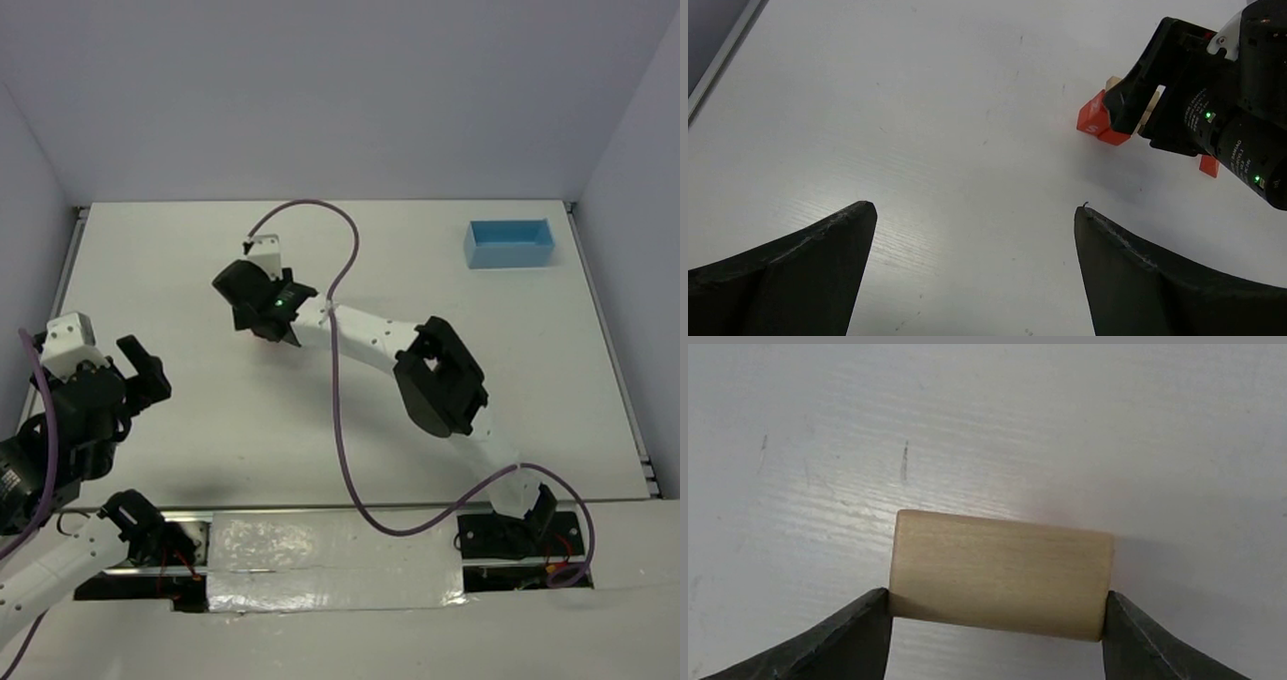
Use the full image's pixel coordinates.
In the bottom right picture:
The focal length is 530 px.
The actual length of the pale tan wooden block seen at (1002, 575) is close to 6 cm.
The distance from the camera to the pale tan wooden block seen at (1002, 575) is 14 cm.
Width-wise, the pale tan wooden block seen at (1002, 575) comes in at 3 cm.
